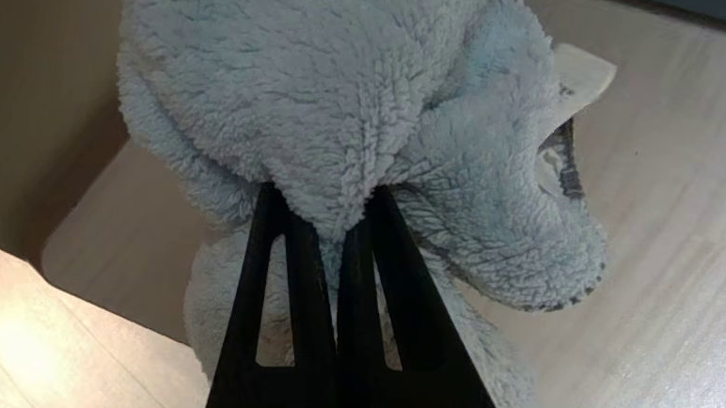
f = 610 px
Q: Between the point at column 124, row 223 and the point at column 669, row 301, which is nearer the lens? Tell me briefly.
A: The point at column 124, row 223, I think.
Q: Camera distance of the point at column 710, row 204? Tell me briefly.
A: About 0.321 meters.
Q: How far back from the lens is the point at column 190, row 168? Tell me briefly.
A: The point at column 190, row 168 sits about 0.121 meters away.
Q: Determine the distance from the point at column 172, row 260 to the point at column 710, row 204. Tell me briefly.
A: Roughly 0.262 meters.
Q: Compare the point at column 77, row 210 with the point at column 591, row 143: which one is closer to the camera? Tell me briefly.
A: It looks like the point at column 77, row 210 is nearer.
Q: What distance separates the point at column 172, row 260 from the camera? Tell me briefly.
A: Close to 0.293 meters.
